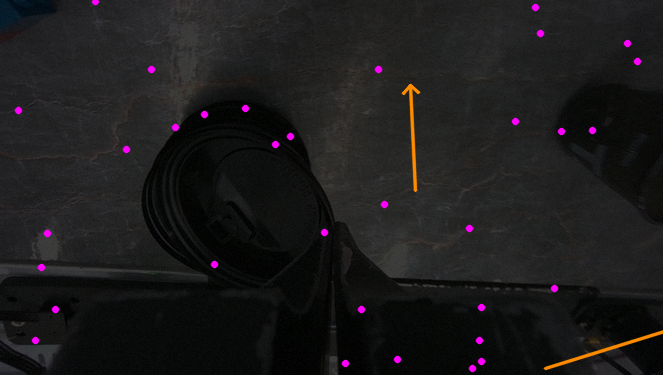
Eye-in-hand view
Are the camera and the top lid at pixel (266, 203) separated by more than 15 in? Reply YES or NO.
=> NO.
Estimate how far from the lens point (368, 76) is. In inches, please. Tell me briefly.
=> The depth is 9.1 in.
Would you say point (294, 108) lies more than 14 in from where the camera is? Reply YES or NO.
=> NO.
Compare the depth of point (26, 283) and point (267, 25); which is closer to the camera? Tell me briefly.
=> Point (267, 25) sits closer.
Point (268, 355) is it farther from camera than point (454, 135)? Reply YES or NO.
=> NO.
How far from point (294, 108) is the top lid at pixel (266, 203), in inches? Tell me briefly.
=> About 3.3 in, straight-line.
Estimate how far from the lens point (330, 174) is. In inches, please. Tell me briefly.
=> 10.5 in from the camera.
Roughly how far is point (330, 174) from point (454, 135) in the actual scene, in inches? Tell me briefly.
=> ~4.1 in
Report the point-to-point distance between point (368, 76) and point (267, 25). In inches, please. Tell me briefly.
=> That's roughly 2.9 in.
